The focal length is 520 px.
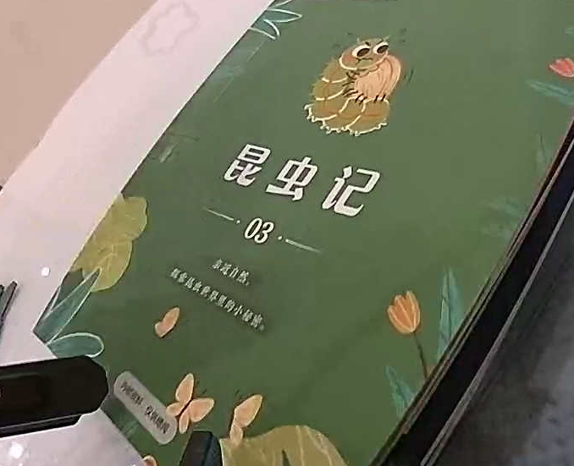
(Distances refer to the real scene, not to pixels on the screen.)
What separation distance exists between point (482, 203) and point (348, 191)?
41 millimetres

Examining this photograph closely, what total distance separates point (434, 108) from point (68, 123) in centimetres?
35.9

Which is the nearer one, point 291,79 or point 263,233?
point 263,233

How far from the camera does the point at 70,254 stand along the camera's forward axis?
0.307 meters

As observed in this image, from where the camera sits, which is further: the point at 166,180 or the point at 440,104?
the point at 166,180

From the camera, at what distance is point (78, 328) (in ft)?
0.615

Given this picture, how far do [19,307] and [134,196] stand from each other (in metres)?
0.161

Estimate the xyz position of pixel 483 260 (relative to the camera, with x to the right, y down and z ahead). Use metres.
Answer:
(0.047, 0.006, 0.120)

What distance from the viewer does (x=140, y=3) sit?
1.244 m

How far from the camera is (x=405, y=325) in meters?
0.120

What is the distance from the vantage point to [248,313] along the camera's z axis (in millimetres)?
147

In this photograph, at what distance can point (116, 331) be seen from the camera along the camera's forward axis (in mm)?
174

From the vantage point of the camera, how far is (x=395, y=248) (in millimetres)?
134

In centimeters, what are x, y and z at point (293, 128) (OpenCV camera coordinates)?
(0.2, -3.7, 18.4)

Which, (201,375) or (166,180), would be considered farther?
(166,180)

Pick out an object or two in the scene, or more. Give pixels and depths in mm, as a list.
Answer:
- green book [331,225]: 150 mm

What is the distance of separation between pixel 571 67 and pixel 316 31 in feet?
0.362

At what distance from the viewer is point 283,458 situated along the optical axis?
0.376 ft
